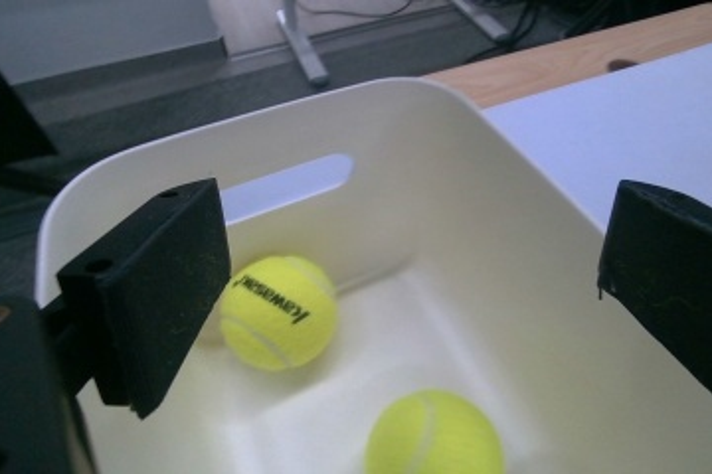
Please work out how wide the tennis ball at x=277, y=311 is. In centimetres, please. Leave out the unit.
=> 6.3
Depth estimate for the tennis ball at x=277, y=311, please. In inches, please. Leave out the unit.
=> 9.1
